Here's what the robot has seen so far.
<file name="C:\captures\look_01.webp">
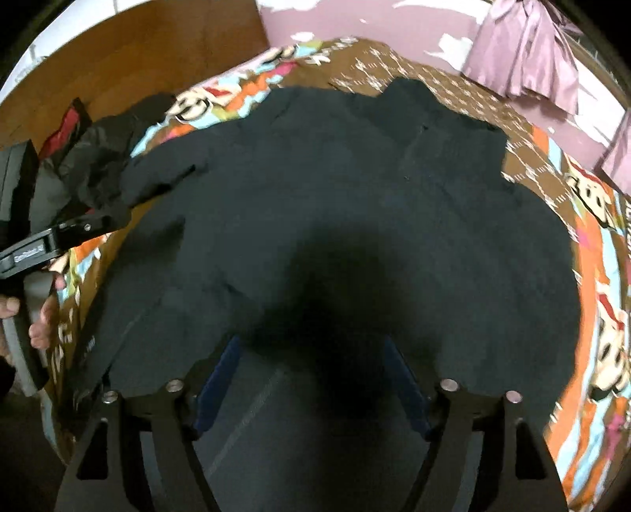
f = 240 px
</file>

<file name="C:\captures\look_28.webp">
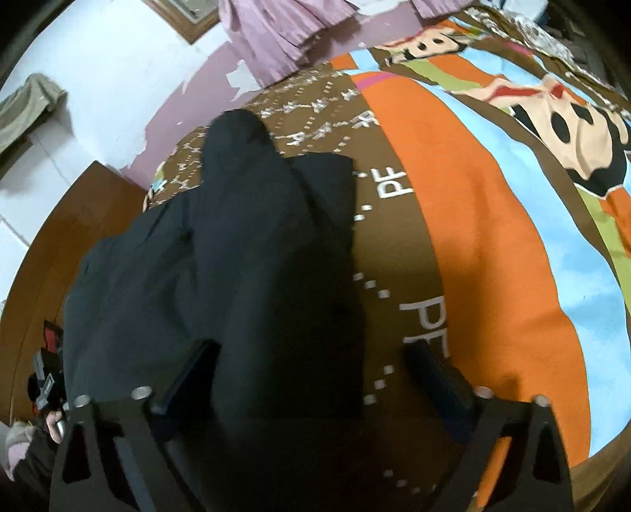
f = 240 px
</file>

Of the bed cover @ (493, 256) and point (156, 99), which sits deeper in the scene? Point (156, 99)
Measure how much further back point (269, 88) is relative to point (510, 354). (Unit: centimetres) 64.6 centimetres
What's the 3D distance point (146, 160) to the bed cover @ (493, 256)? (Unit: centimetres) 154.5 centimetres
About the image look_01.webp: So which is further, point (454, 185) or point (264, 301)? Point (454, 185)
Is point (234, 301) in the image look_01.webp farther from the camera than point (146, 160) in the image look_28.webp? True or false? False
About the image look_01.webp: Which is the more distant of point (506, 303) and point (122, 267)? Point (122, 267)
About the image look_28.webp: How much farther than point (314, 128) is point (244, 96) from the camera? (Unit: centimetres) 55.7 centimetres
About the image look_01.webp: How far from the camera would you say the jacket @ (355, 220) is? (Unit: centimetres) 20.3 centimetres
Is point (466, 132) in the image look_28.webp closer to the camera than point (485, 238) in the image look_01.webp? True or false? True
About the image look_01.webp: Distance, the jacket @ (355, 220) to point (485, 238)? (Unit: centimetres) 14.1 centimetres
